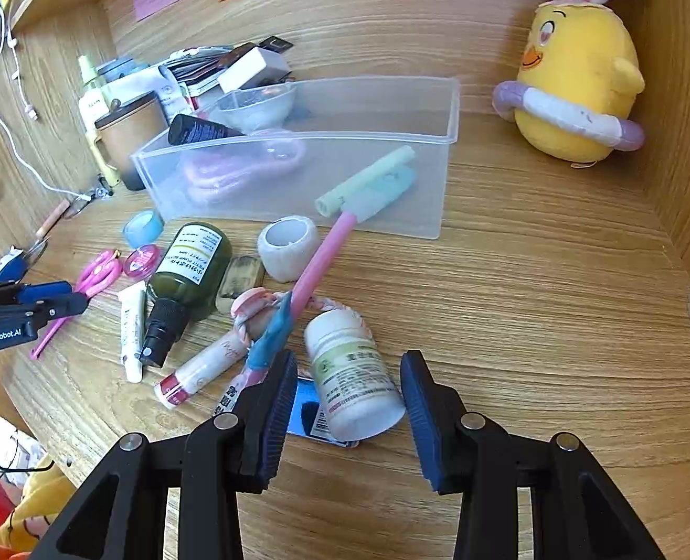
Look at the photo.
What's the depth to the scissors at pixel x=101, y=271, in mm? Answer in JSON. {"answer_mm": 232}
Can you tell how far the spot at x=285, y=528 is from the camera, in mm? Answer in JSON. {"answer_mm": 101}
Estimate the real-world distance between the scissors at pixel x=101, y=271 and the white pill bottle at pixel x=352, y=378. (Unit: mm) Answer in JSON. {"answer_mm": 260}
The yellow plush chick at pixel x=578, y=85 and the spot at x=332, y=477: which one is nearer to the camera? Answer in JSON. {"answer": "spot at x=332, y=477"}
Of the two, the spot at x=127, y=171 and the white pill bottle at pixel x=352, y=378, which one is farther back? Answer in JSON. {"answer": "spot at x=127, y=171"}
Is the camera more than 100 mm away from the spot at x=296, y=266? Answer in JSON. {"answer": true}
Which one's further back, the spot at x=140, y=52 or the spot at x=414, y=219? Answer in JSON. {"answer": "spot at x=140, y=52"}
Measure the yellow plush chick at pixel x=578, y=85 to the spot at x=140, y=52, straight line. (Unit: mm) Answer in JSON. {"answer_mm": 649}
